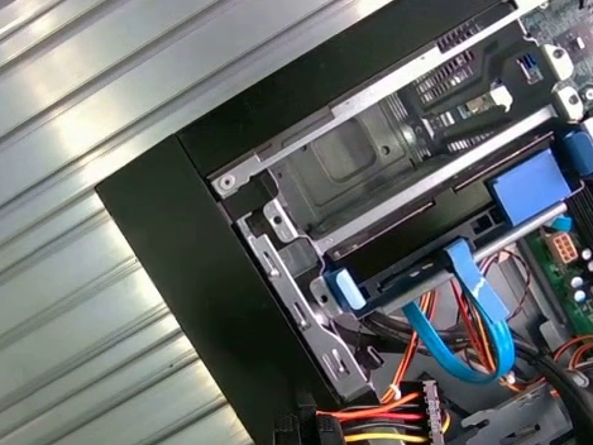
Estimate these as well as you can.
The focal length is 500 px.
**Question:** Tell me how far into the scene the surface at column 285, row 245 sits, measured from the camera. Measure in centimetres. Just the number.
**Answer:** 20.1

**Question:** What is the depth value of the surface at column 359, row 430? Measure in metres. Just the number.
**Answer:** 0.184

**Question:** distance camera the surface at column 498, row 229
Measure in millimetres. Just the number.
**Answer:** 206

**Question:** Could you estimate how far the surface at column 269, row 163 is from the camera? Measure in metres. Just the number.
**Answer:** 0.184

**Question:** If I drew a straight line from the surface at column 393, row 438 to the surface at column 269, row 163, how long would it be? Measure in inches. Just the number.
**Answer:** 4.5

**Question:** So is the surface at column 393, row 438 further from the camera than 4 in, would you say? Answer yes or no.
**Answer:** Yes.

